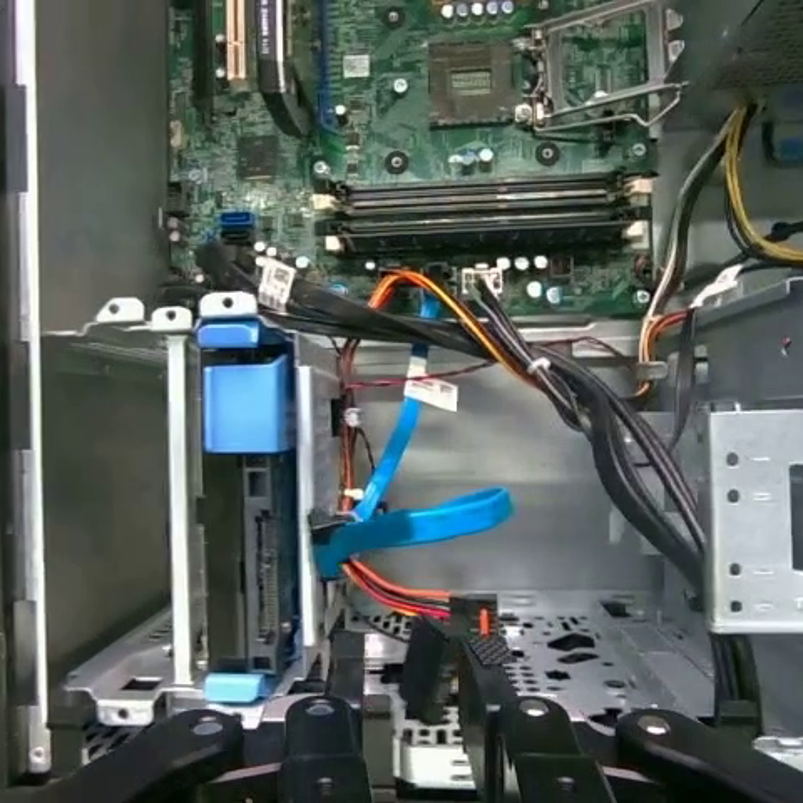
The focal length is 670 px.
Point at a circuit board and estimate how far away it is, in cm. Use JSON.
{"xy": [415, 82], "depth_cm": 33.5}
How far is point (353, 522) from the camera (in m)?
0.158
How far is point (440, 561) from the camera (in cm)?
34.9
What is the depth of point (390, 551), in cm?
35.1
